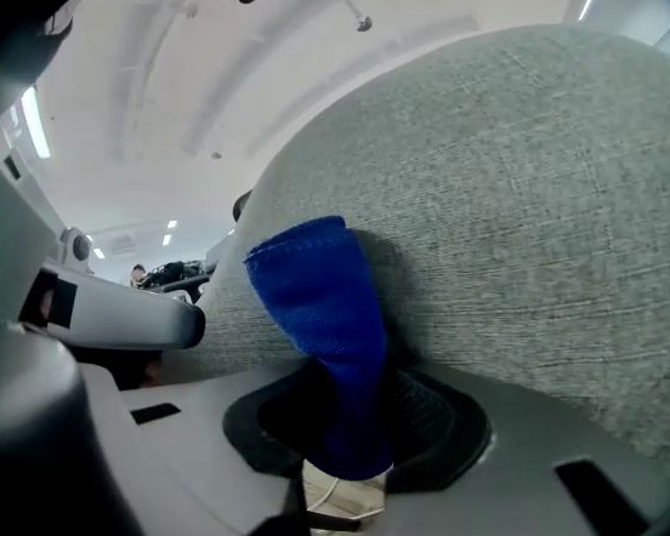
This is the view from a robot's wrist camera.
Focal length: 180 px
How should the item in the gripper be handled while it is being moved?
Keep a gentle, steady grip and avoid snagging it.
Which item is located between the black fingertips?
A blue cloth is located between the black fingertips.
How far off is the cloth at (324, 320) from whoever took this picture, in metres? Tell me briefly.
The camera sees the cloth at (324, 320) at a depth of 0.09 m.
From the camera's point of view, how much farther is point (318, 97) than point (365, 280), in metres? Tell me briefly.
Point (318, 97) is farther from the camera than point (365, 280) by 2.65 m.
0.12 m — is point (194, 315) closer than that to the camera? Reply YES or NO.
YES.
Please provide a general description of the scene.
A gripper with black fingertips holds a piece of blue cloth in front of a large, curved surface covered in grey woven fabric. Parts of white and grey machinery are visible on the left, and a bright room with a white ceiling and lights can be seen in the background.
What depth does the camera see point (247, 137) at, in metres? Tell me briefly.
The camera is separated from point (247, 137) by 3.20 m.
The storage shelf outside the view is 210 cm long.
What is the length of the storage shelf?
The storage shelf is 210 cm long.
